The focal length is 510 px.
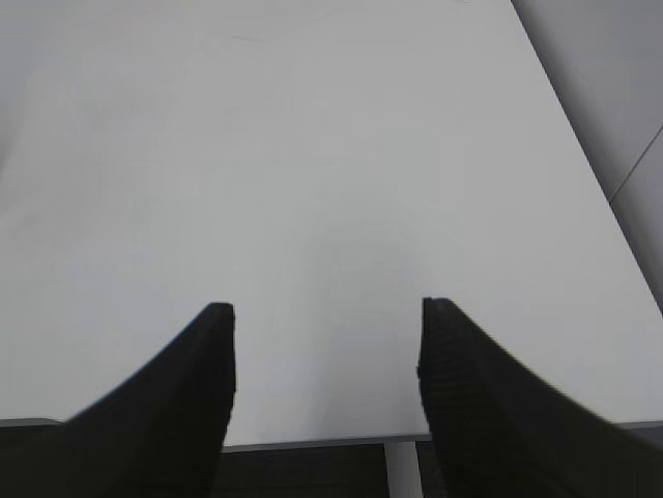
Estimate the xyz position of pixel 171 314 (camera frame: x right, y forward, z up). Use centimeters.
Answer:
(-12.1, 38.1, -6.3)

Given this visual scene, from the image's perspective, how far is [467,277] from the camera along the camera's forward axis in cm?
40.2

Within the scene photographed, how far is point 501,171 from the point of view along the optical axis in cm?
46.9

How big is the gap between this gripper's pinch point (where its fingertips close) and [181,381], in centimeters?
4.5

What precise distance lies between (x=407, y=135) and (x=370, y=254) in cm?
14.5

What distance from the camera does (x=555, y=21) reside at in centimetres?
56.9

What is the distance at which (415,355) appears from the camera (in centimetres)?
36.5

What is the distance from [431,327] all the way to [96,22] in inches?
24.53

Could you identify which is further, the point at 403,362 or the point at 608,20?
the point at 608,20

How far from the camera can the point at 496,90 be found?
53.5 cm

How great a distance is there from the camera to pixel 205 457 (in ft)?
0.32

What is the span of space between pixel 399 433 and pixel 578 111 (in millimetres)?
385

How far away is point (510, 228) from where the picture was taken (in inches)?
16.97

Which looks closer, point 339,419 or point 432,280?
point 339,419

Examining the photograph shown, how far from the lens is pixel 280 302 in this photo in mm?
387

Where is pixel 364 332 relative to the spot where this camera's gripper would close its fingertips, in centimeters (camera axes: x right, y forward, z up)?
(2.4, 25.3, -5.0)

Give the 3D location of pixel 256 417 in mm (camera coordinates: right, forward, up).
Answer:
(-51, 338, -124)

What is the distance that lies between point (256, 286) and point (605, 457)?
0.35m

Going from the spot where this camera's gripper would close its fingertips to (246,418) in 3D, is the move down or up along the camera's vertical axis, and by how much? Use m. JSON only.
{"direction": "down", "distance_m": 0.099}

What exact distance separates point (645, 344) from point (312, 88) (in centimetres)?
37.6

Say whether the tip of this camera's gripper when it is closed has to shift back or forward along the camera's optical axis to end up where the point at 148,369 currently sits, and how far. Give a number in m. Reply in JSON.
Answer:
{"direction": "back", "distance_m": 0.034}

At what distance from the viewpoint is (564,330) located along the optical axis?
14.86 inches

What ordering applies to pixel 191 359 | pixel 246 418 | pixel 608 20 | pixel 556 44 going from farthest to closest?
1. pixel 556 44
2. pixel 608 20
3. pixel 246 418
4. pixel 191 359

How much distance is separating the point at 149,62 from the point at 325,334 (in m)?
0.37

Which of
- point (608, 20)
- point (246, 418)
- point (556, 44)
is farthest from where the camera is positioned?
point (556, 44)

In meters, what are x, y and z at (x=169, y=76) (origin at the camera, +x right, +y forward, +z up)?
(-0.173, 0.540, 0.162)
